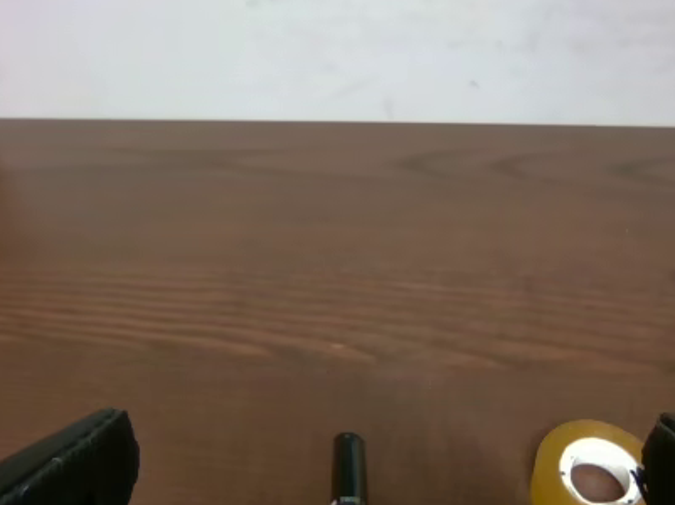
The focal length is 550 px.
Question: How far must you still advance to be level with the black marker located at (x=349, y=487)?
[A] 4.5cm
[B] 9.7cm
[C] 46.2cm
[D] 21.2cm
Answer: [B] 9.7cm

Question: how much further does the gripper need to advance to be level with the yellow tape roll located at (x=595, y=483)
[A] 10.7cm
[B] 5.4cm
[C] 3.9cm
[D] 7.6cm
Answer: [A] 10.7cm

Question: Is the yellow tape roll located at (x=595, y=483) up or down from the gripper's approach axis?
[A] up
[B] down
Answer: [B] down

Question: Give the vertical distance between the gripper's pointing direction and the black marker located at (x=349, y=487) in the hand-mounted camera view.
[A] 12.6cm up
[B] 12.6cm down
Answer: [B] 12.6cm down

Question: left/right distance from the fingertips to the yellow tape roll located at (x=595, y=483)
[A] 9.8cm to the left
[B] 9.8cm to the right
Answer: [B] 9.8cm to the right

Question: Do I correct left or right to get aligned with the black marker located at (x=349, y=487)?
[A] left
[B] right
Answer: [A] left

